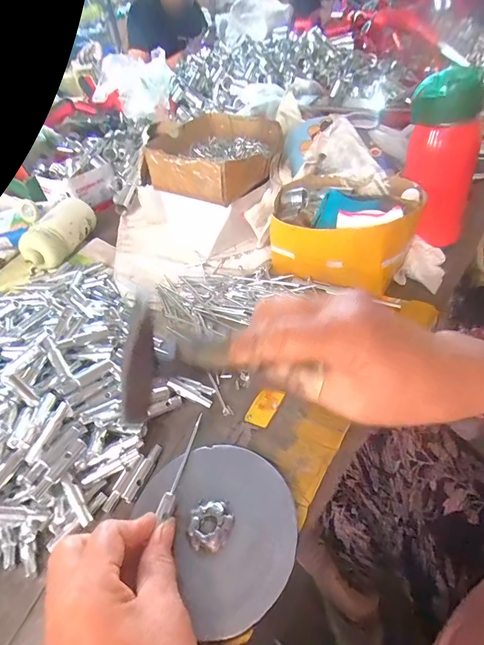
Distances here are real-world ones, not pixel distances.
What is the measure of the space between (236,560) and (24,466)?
0.19m

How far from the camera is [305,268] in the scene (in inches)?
18.24

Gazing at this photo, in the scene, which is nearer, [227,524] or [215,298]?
[227,524]

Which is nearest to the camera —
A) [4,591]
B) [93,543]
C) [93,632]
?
[93,632]

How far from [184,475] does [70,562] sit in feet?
0.34

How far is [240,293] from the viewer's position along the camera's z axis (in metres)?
0.47

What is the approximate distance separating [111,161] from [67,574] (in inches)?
31.10

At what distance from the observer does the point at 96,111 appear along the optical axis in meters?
0.99

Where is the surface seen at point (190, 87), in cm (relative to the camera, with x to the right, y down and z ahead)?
(-11.8, -53.9, 81.0)

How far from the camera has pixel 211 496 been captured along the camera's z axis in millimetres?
280

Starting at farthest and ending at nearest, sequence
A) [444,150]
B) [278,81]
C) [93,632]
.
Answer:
[278,81], [444,150], [93,632]

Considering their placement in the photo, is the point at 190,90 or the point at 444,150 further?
the point at 190,90

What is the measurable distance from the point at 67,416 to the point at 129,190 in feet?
1.70

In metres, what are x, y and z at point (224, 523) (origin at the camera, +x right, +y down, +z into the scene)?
(-0.013, 0.150, 0.263)

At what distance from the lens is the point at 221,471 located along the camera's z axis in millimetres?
294

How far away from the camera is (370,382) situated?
191 millimetres

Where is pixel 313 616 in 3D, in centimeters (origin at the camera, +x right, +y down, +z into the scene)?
(13.6, 55.4, 66.5)

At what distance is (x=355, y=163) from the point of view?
468 millimetres

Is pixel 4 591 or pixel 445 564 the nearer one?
pixel 4 591

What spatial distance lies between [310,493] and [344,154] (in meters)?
0.42

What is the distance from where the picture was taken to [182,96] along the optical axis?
819 mm

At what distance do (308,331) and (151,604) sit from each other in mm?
178

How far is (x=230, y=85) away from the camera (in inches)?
31.20
